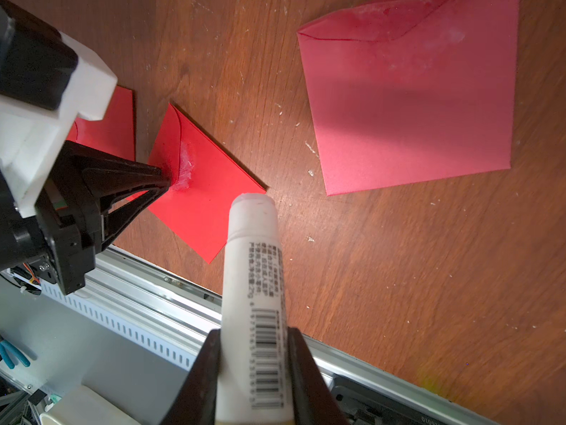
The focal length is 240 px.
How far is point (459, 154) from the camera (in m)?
0.149
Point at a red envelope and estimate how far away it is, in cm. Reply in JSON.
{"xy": [410, 65], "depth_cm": 14.2}
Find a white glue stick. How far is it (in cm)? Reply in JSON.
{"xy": [253, 381], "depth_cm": 7.0}
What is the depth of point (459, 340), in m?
0.192
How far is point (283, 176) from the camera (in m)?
0.193
